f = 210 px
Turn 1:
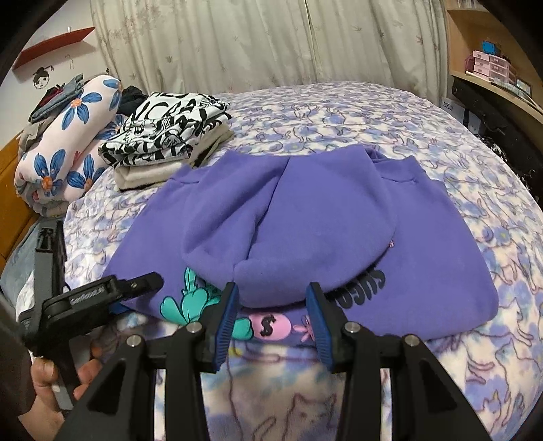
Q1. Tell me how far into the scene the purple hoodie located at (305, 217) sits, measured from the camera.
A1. Depth: 224 millimeters.

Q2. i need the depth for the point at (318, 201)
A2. About 236 millimeters.

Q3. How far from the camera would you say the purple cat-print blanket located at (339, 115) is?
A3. Somewhere near 530 millimeters.

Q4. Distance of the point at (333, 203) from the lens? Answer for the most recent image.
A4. The camera is 228 millimeters from the point at (333, 203).

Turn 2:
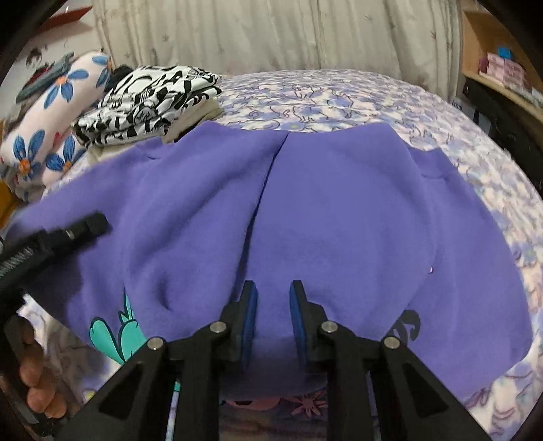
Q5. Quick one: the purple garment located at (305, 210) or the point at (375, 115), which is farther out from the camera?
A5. The point at (375, 115) is farther.

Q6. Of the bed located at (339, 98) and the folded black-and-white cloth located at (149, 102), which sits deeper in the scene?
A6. The farther one is the bed.

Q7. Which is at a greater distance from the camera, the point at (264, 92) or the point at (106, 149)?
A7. The point at (264, 92).

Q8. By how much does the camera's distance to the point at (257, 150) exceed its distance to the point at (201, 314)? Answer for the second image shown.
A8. 84 millimeters farther.

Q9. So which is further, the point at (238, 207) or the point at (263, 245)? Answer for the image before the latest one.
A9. That's the point at (238, 207).

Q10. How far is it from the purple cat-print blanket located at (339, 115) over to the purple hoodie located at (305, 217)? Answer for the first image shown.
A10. Best guess: 486 millimeters.

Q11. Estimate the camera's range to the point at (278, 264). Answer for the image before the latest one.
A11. Close to 147 millimeters.

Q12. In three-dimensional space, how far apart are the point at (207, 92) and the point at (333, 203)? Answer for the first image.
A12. Close to 1415 millimeters.

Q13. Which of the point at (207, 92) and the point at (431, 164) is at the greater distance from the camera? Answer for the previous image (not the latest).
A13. It would be the point at (207, 92).

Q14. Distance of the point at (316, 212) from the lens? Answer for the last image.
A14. It's 159 millimeters away.

